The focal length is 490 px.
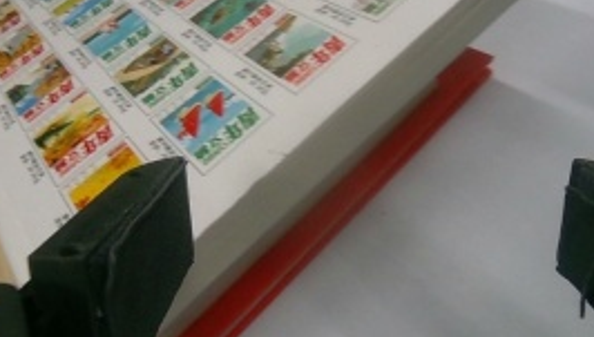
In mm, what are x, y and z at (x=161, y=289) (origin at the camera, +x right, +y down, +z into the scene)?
(-22, 20, 84)

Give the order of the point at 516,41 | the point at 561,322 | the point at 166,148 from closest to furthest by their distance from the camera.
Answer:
the point at 561,322 → the point at 166,148 → the point at 516,41

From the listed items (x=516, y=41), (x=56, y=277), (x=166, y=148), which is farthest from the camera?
(x=516, y=41)

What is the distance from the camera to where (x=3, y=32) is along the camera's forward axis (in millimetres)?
237

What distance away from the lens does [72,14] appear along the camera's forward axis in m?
0.228

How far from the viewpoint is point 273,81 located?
0.167m

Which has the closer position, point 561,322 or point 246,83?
point 561,322

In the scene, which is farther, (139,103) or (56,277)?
(139,103)

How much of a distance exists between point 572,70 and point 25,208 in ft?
0.701

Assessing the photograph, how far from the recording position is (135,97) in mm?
184

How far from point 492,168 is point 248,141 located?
91 mm

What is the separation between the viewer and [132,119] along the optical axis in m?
0.178

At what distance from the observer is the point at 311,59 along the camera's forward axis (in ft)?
0.547

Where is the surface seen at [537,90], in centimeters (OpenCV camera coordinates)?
(9.8, -3.2, 19.0)

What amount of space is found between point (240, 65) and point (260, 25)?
0.021 metres

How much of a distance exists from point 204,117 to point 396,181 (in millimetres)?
76

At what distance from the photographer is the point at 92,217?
7.4cm

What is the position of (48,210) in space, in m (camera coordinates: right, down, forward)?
(-0.083, 0.014, 0.167)

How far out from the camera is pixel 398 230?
6.82 inches

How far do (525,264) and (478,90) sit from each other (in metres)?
0.079

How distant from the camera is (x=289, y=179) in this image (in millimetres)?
153

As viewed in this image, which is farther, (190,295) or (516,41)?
(516,41)
